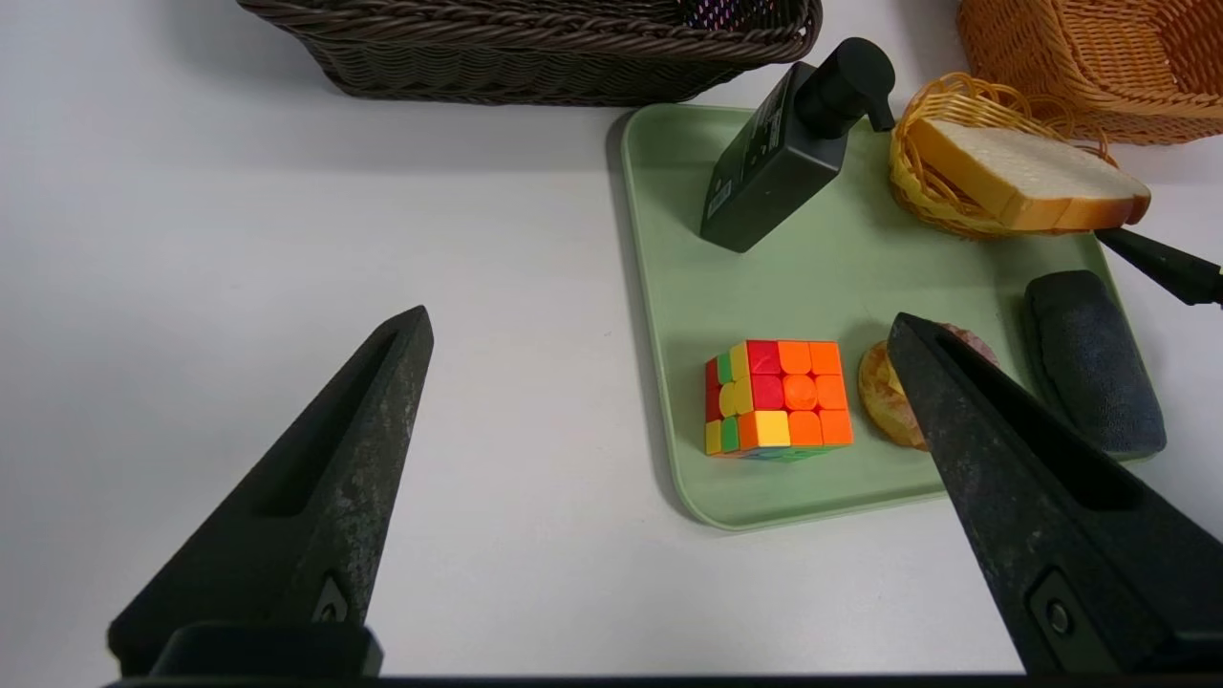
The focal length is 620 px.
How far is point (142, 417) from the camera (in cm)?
28.4
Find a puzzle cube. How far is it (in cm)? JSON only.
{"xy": [775, 380], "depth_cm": 31.0}
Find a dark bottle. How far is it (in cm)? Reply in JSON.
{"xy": [779, 163], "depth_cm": 30.6}
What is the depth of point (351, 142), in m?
0.349
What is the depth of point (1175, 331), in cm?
48.4
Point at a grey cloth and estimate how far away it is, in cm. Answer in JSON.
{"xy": [1084, 354], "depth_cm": 39.6}
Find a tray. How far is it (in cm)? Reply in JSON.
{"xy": [851, 266], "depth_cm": 41.5}
